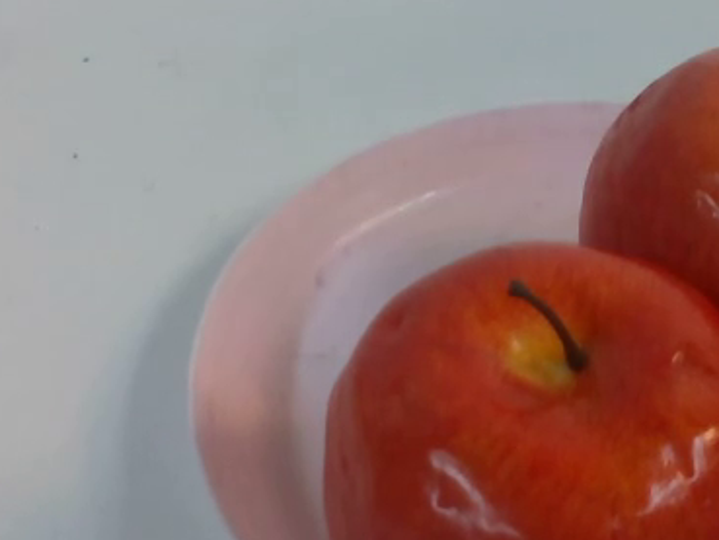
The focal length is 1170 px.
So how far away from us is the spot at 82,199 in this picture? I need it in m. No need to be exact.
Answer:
0.34 m
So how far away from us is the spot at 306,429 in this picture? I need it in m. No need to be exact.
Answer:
0.27 m
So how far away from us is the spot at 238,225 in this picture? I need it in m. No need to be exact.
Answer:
0.33 m
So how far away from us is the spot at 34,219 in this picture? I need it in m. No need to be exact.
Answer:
0.33 m
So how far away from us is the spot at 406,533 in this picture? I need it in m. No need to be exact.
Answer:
0.18 m
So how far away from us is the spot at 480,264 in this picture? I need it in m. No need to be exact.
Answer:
0.20 m
